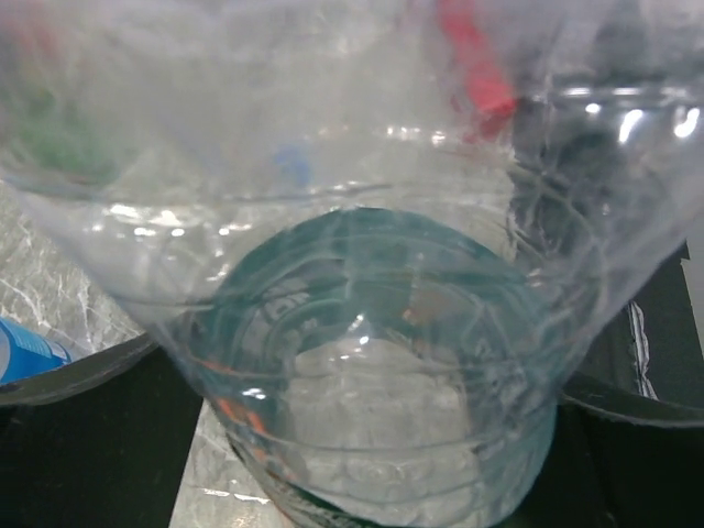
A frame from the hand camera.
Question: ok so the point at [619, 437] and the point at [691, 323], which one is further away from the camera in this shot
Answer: the point at [691, 323]

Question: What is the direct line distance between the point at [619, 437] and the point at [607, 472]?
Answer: 7 millimeters

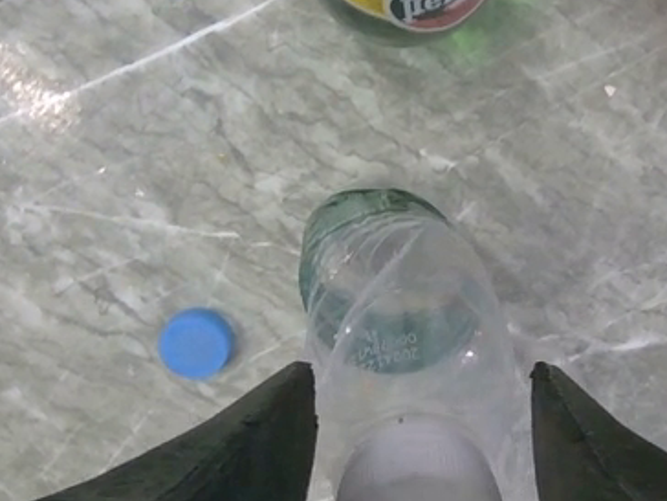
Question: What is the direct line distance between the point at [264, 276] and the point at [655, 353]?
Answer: 204 millimeters

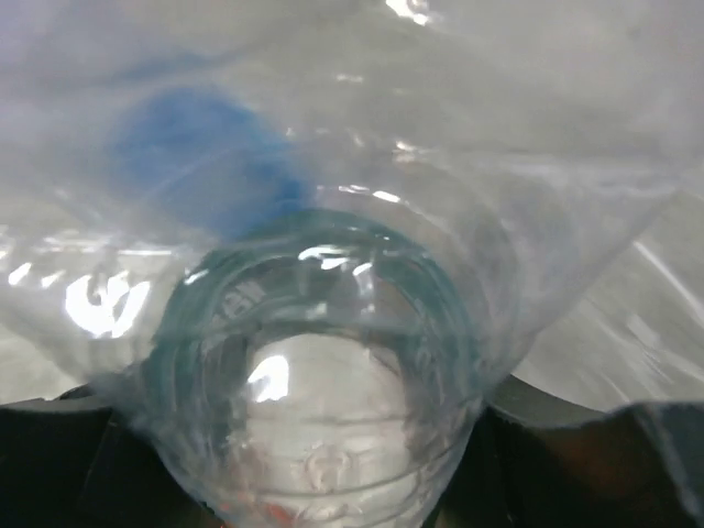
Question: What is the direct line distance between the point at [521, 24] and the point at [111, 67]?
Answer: 300 millimeters

